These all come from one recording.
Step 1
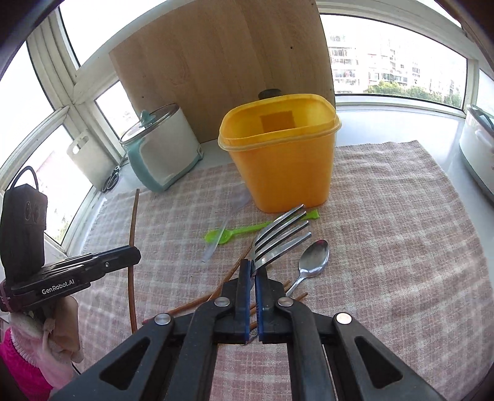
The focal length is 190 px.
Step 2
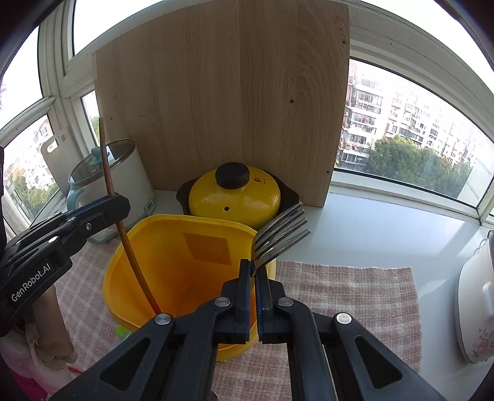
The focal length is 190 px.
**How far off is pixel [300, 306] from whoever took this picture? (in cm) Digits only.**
7.8

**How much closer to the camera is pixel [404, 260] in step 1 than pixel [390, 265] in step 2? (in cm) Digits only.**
9.0

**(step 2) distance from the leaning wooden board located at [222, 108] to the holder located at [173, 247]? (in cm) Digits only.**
24.4

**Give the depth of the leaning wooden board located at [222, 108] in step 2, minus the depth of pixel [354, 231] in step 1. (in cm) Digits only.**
5.4

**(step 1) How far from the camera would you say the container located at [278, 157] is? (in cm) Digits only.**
19.8

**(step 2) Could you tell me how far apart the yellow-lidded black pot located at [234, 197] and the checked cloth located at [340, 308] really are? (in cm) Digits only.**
22.7

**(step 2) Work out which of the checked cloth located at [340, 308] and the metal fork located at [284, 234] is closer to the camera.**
metal fork

